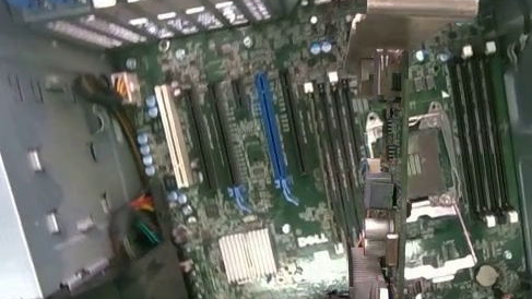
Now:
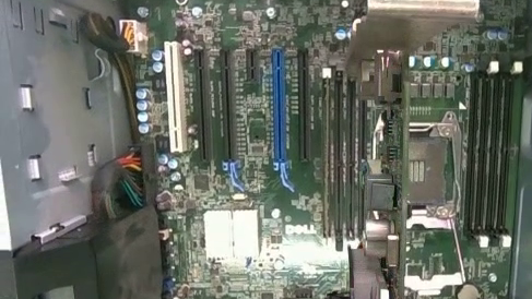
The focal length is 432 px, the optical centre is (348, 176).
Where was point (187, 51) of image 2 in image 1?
[177, 92]
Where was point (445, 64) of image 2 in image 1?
[420, 58]
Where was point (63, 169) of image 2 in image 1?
[81, 219]
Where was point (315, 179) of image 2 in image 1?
[317, 189]
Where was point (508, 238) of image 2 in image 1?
[514, 213]
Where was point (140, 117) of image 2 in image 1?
[145, 160]
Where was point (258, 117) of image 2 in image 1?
[253, 140]
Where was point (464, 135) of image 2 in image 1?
[453, 122]
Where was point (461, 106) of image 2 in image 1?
[444, 94]
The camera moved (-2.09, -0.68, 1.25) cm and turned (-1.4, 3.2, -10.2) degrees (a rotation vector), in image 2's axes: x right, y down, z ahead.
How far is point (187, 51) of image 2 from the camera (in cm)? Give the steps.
In image 1: (177, 92)
Lens distortion: small
Without the rotation = (177, 92) rotated by (1.4, -3.2, 10.2) degrees = (167, 47)
Parallax in x = 167 - 187 = -20 px
Pixels from centre = 167 - 348 = -181 px
Depth = (focal length · move right - pixels from centre · move ahead) / parallax = (432 · (-2.09) - (-181) · 1.25) / (-20) = (-902.88 - (-226.25)) / (-20) = -676.63 / (-20) = 33.8 cm
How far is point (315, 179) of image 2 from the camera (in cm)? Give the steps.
In image 1: (317, 189)
Lens distortion: small
Without the rotation = (317, 189) rotated by (1.4, -3.2, 10.2) degrees = (292, 171)
Parallax in x = 292 - 315 = -23 px
Pixels from centre = 292 - 348 = -56 px
Depth = (focal length · move right - pixels from centre · move ahead) / parallax = (432 · (-2.09) - (-56) · 1.25) / (-23) = (-902.88 - (-70)) / (-23) = -832.88 / (-23) = 36.2 cm
